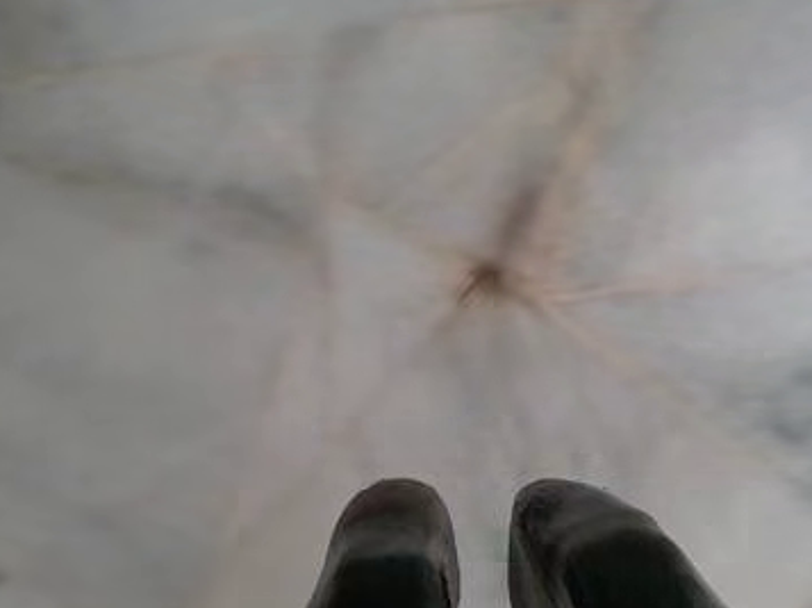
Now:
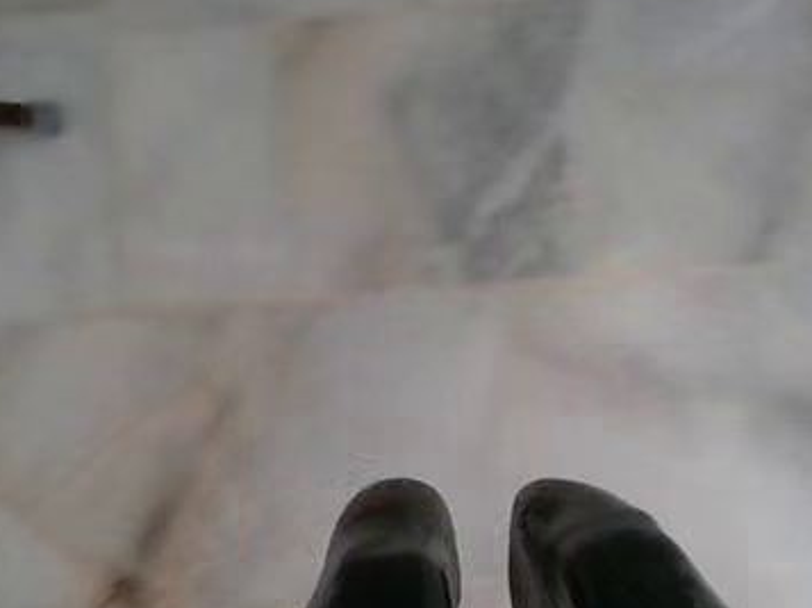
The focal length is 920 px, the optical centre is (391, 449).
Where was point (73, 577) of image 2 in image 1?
[431, 268]
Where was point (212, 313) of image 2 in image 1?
[559, 3]
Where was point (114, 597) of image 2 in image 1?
[477, 284]
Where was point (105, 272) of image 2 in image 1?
out of view
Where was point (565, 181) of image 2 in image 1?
out of view
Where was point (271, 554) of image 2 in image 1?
[648, 230]
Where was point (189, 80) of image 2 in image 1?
out of view
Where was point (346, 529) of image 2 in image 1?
on the gripper
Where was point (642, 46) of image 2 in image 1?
out of view
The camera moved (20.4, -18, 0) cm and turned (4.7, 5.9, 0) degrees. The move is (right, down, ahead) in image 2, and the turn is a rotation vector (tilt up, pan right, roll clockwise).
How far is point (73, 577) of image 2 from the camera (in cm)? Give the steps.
Match in image 1: (431, 268)
Lens distortion: small
With the camera's turn undone = (431, 268) rotated by (-4.7, -5.9, 0) degrees = (336, 345)
Shift in x = 336 - 73 = 263 px
Pixels from centre = 336 - 391 = -55 px
Depth = (focal length * move right - pixels from centre * move ahead) / shift = (920 * 20.4 - (-55) * 0) / 263 = (18768 - 0) / 263 = 18768 / 263 = 71.4 cm
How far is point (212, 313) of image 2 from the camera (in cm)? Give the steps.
Match in image 1: (559, 3)
Lens distortion: small
With the camera's turn undone = (559, 3) rotated by (-4.7, -5.9, 0) degrees = (458, 98)
Shift in x = 458 - 212 = 246 px
Pixels from centre = 458 - 391 = 67 px
Depth = (focal length * move right - pixels from centre * move ahead) / shift = (920 * 20.4 - 67 * 0) / 246 = (18768 - 0) / 246 = 18768 / 246 = 76.3 cm
